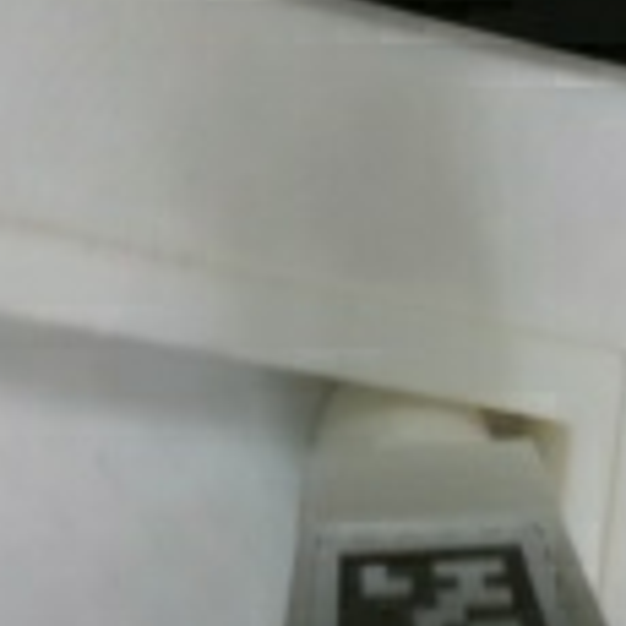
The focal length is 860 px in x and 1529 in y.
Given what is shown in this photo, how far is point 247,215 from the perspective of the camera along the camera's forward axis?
0.115m

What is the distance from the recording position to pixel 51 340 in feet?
0.478

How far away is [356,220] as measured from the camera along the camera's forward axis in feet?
0.378

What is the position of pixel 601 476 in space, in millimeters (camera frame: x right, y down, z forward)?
(41, 13, 119)

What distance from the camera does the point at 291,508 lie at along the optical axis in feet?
0.491

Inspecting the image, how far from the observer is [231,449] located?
148mm

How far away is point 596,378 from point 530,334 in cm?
1.0

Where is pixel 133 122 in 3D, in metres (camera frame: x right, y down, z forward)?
(-0.023, -0.014, 0.114)

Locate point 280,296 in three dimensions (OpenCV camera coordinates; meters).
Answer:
(-0.004, -0.001, 0.117)

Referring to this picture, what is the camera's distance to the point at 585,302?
11.6cm

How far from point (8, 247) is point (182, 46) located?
0.027 meters

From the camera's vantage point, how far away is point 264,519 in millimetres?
150

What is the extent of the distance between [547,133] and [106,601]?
88 millimetres

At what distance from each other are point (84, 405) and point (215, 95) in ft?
0.161

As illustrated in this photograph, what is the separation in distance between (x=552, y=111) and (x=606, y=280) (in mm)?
15

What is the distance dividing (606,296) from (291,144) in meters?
0.045

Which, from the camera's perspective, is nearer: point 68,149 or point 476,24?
point 68,149

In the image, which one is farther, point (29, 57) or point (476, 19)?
point (476, 19)

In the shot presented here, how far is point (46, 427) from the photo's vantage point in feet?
0.485

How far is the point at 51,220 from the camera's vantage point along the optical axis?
0.116m

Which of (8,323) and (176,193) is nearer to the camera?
(176,193)
